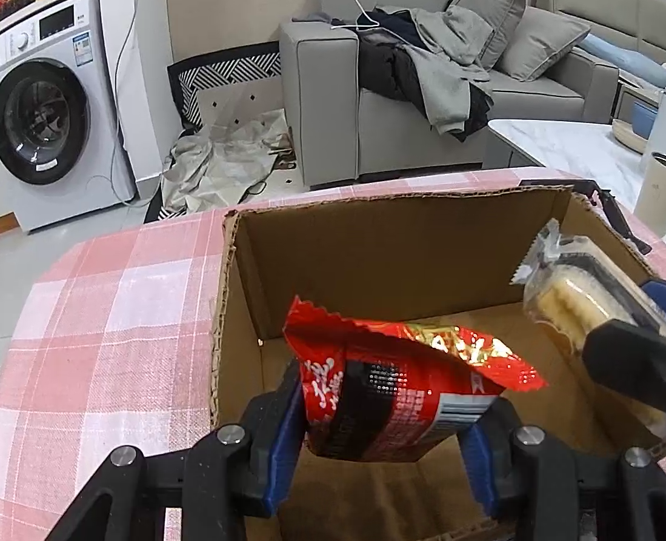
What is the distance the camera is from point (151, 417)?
0.269 m

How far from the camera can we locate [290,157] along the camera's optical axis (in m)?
1.919

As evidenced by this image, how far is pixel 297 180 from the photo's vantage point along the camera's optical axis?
173.0 cm

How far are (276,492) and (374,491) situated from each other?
6.86 inches

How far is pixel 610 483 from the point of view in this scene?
0.055 metres

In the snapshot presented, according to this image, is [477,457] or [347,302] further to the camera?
[347,302]

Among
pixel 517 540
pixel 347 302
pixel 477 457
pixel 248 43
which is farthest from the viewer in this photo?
pixel 248 43

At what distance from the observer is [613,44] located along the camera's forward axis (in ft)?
6.468

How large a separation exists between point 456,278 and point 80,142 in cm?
179.2

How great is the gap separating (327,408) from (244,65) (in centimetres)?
238.1

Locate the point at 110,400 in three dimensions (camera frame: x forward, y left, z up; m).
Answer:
(0.280, 0.204, -0.115)

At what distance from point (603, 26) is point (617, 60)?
71.0 cm

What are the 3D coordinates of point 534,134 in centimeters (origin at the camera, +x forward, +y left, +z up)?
(100.0, -62.4, 43.6)

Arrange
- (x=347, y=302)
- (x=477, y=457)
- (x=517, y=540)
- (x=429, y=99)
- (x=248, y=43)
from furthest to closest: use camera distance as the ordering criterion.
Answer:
(x=248, y=43)
(x=429, y=99)
(x=347, y=302)
(x=477, y=457)
(x=517, y=540)

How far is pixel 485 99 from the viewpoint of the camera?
1.403 metres

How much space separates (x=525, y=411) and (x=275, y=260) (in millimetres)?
209

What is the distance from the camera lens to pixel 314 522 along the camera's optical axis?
7.72 inches

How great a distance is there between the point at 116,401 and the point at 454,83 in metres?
1.541

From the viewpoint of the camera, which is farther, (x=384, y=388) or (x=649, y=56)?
(x=649, y=56)

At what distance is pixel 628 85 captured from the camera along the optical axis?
1311mm

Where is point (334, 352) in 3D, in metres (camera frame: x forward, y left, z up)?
(0.089, 0.000, -0.020)

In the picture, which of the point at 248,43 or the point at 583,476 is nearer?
the point at 583,476

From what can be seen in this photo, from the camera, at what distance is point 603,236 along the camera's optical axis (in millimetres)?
205
